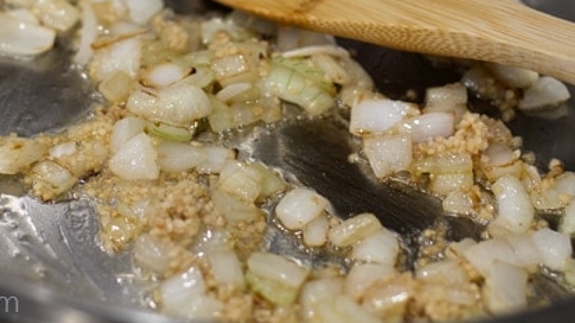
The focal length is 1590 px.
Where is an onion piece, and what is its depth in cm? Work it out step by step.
Pixel: (170, 105)
Edges: (125, 103), (212, 105)
Span in the image = √((212 - 125)² + (105 - 103)²) = 87 px
Actual span ≈ 2.1 cm
Depth = focal length · actual span / span in the image = 1590 · 2.1 / 87 = 38.4 cm
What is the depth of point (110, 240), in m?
0.366
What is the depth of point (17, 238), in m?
0.369
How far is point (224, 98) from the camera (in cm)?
39.4
